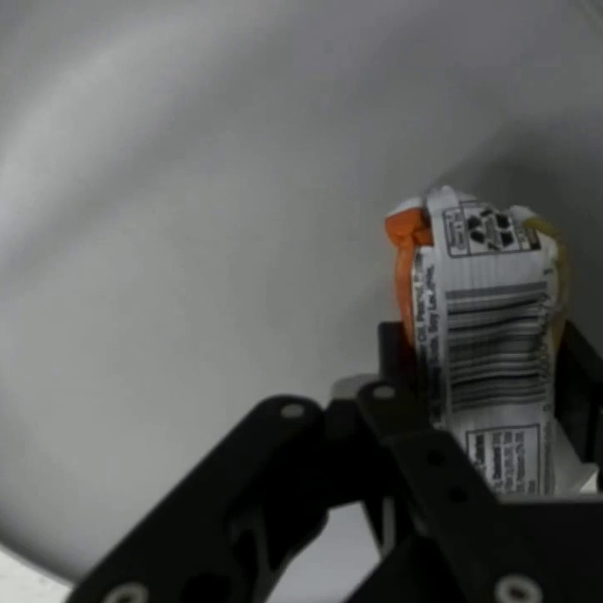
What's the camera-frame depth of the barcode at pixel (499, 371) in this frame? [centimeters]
The depth is 15.1cm.
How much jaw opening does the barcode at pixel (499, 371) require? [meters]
I'd say 0.023m.
